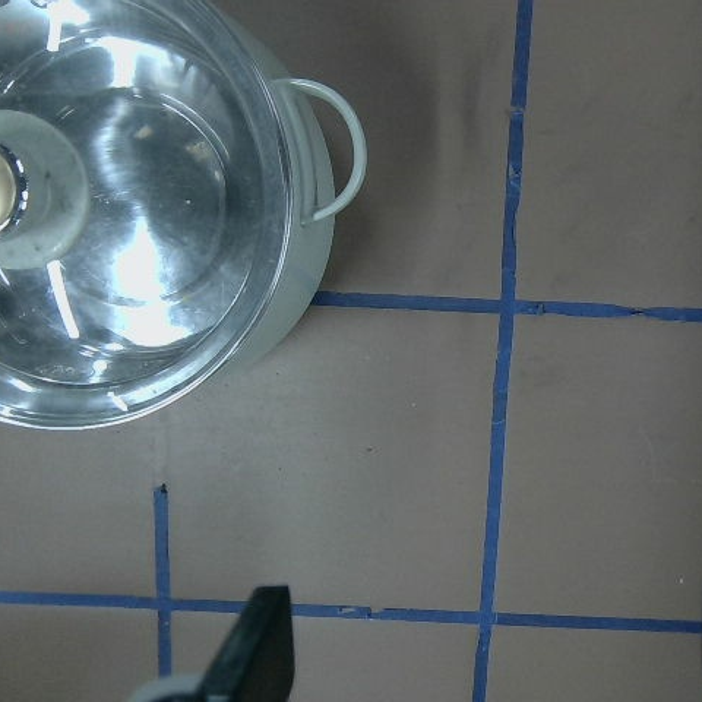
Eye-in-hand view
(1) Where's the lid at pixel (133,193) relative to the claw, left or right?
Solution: left
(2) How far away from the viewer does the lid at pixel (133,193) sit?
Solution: 379 millimetres
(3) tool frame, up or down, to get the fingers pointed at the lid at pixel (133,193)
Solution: up
